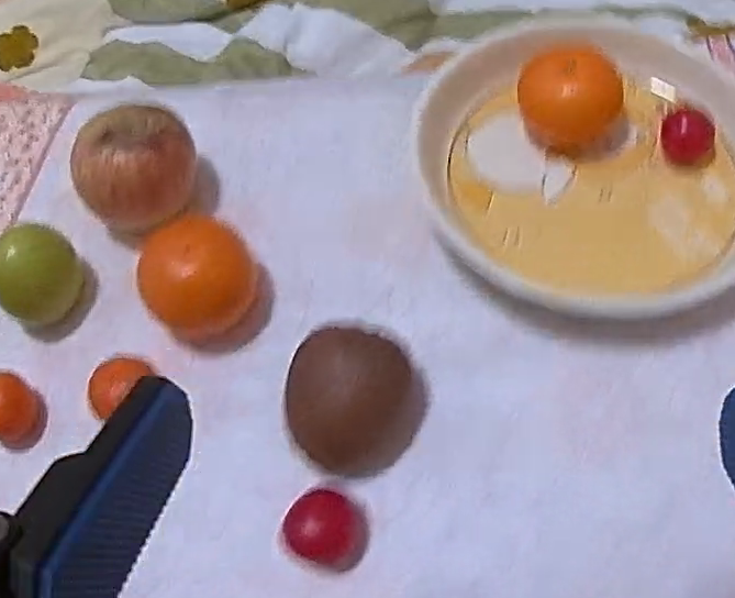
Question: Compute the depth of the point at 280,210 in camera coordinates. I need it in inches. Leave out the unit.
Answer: 14.5

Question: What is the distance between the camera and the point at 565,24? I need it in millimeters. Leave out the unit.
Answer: 368

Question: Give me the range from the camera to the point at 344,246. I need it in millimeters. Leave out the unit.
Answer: 350

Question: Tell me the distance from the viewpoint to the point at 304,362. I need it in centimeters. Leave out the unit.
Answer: 28.2

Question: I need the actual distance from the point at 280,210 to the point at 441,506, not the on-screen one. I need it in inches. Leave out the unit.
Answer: 7.1

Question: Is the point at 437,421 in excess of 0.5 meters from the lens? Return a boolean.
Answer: False

